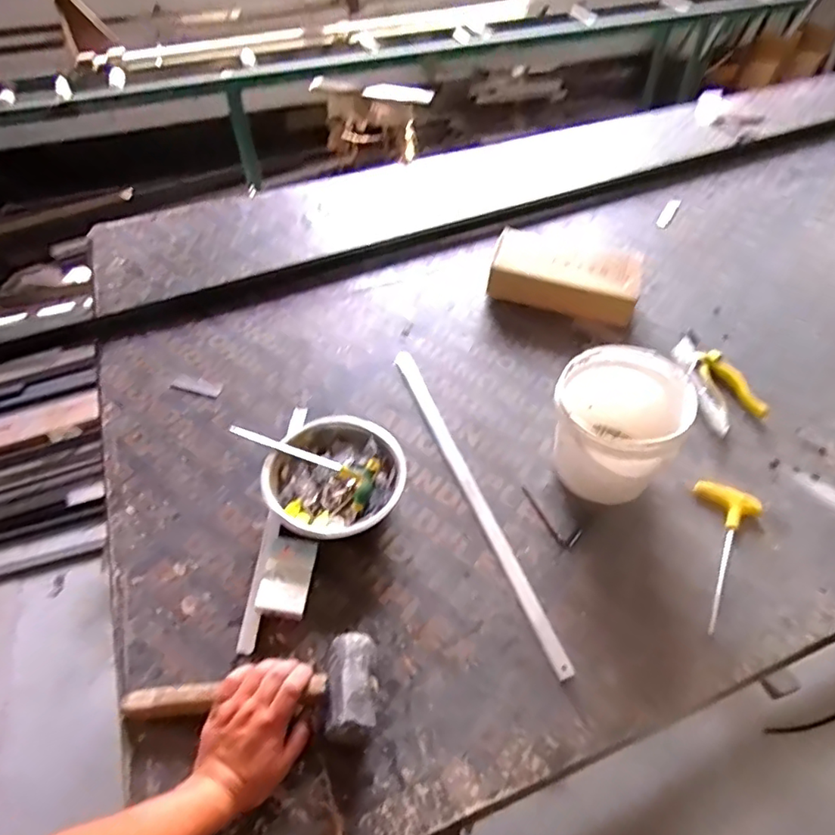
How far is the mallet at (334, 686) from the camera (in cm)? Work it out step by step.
Opposite edges: (122, 699), (376, 698)
Actual size: about 26.9 cm
Size in the image = sqrt((376 - 122)^2 + (699 - 698)^2) = 254 px
Focal length: about 570 px
Depth = focal length * actual size / size in the image = 570 * 26.9 / 254 = 60.4 cm
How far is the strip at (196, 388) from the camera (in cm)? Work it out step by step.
Opposite edges: (172, 380), (221, 393)
Actual size: about 7.9 cm
Size in the image = sqrt((221 - 172)^2 + (393 - 380)^2) = 51 px
Depth = focal length * actual size / size in the image = 570 * 7.9 / 51 = 88.3 cm
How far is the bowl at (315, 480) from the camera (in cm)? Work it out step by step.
Opposite edges: (260, 478), (407, 478)
Actual size: about 19.6 cm
Size in the image = 407 - 260 = 147 px
Depth = focal length * actual size / size in the image = 570 * 19.6 / 147 = 76.0 cm
